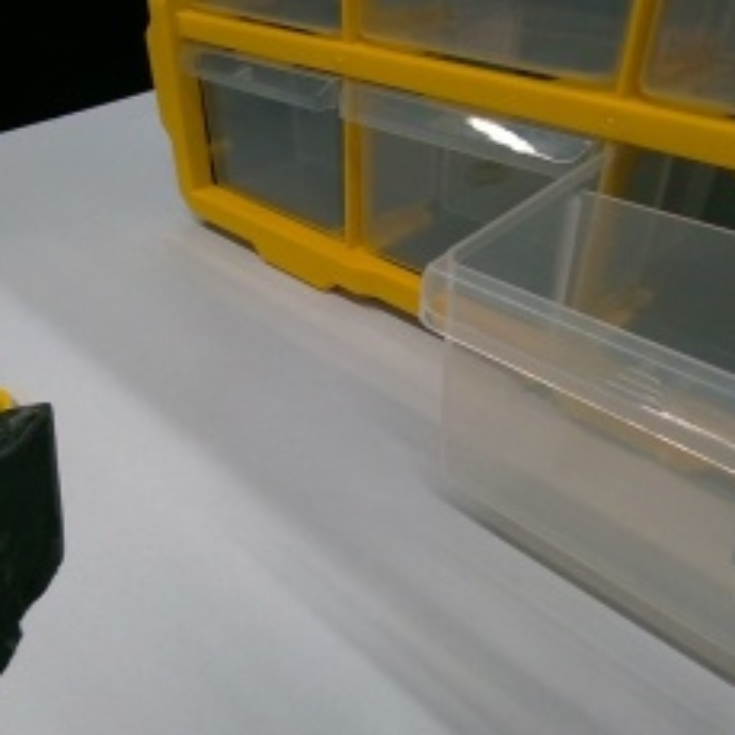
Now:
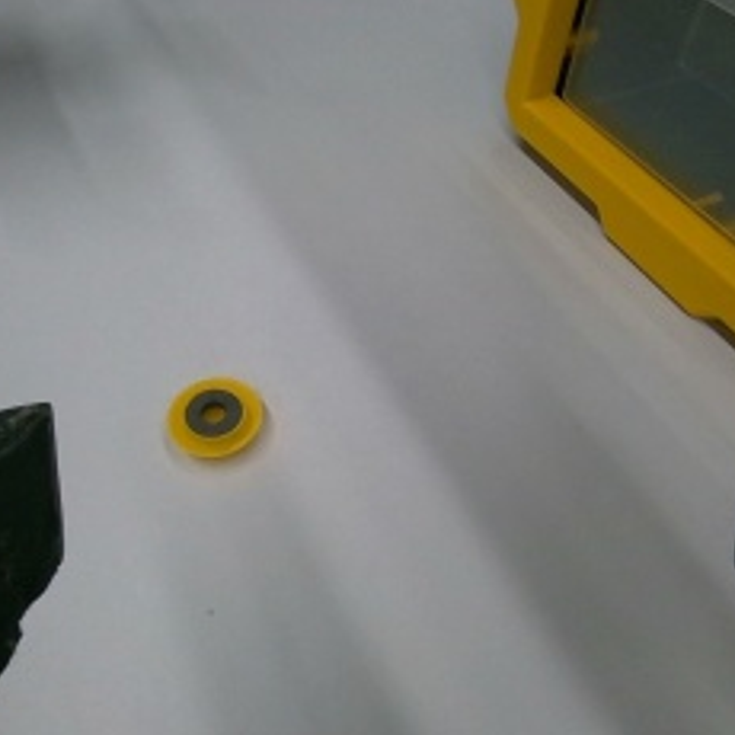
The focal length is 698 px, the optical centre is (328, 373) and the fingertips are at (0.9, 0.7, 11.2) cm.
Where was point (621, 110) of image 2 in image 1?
[260, 185]
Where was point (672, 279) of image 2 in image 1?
[305, 271]
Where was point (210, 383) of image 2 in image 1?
out of view
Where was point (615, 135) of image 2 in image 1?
[254, 198]
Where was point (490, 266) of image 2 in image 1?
[183, 292]
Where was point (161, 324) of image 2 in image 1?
out of view
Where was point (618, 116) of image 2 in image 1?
[259, 189]
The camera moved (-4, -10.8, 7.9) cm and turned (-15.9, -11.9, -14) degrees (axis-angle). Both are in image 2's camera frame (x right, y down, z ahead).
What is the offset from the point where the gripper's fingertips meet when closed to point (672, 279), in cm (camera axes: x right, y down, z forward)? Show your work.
In image 1: (305, 271)
Lens distortion: small
Without the rotation = (305, 271) rotated by (15.9, 11.9, 14) degrees = (509, 72)
Parallax in y = 72 - 279 = -207 px
Pixels from centre = 72 - 373 = -301 px
Depth = (focal length * move down - pixels from centre * move ahead) / parallax = (698 * (-10.8) - (-301) * 7.9) / (-207) = (-7538.4 - (-2377.9)) / (-207) = -5160.5 / (-207) = 24.9 cm
Right of the camera = (x - centre x) * depth / focal length = (672 - 328) * 24.9 / 698 = 12.3 cm
Down from the camera = (y - centre y) * depth / focal length = (279 - 373) * 24.9 / 698 = -3.4 cm
Offset = (right, down, depth) - fingertips = (12.3, -3.4, 24.9) - (0.9, 0.7, 11.2) = (11.4, -4.1, 13.7) cm
Between the fingers? no
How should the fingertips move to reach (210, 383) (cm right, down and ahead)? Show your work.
In image 1: out of view, so can't triangulate
Depth by eye: about 22.8 cm
Right of the camera = (x - centre x) * depth / focal length = (210 - 328) * 22.8 / 698 = -3.9 cm
Down from the camera = (y - centre y) * depth / focal length = (383 - 373) * 22.8 / 698 = 0.3 cm
Offset = (right, down, depth) - fingertips = (-3.9, 0.3, 22.8) - (0.9, 0.7, 11.2) = (-4.8, -0.4, 11.6) cm
Between the fingers? no
